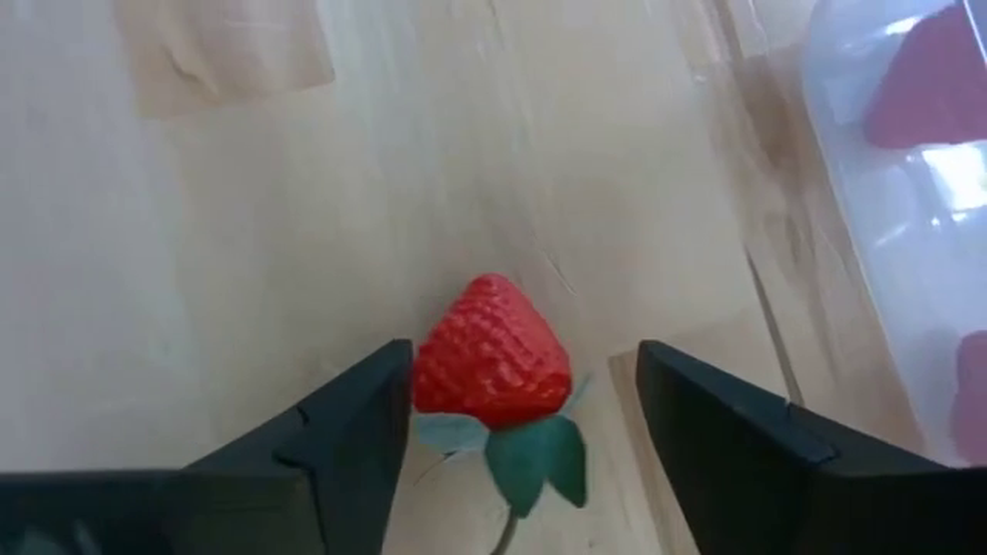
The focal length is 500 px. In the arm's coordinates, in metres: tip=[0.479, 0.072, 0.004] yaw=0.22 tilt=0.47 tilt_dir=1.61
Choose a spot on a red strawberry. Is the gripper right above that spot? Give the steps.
Red strawberry: at (491, 370)
Where the gripper would land: (540, 364)
Error right in the picture ≈ -0.011 m
Error up in the picture ≈ -0.001 m
Picture right, in the arm's axes = (cos(yaw), sin(yaw)) = (cos(0.22), sin(0.22)) = (0.976, 0.218)
Picture up, in the arm's axes = (-sin(yaw), cos(yaw)) = (-0.218, 0.976)
Move = error right × picture right + error up × picture up = -0.011 × (0.976, 0.218) + (-0.001) × (-0.218, 0.976) = (-0.011, -0.003) m
Target = tip + move = (0.479, 0.072) + (-0.011, -0.003) = (0.468, 0.069) m
Length of the move = √((-0.011)² + (-0.003)²) = 0.011 m
Lined up (within 0.02 m)? 0.011 < 0.02, so yes
